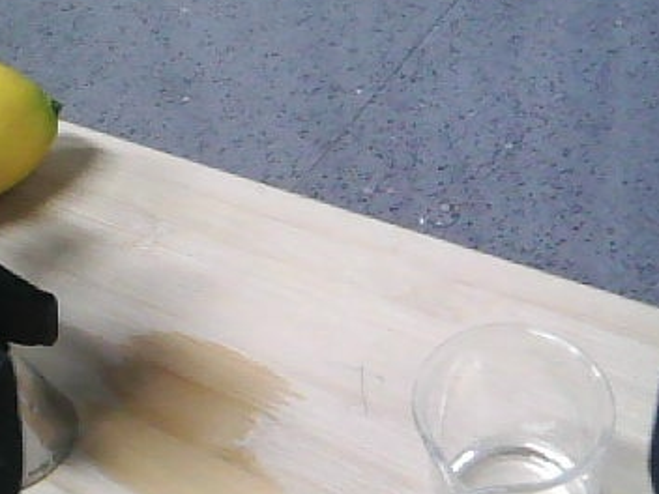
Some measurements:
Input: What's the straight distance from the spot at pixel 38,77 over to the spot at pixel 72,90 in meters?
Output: About 0.029 metres.
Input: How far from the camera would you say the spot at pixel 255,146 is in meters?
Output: About 0.448 metres.
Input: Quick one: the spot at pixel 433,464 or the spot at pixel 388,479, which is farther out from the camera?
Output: The spot at pixel 388,479.
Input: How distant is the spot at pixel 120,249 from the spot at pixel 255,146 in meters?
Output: About 0.096 metres.
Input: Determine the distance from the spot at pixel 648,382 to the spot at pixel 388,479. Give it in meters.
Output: About 0.091 metres.
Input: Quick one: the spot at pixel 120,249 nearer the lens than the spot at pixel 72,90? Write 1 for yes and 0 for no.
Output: 1
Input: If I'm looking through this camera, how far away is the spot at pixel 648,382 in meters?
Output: About 0.303 metres.
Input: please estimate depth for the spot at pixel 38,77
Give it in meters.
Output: About 0.520 metres.
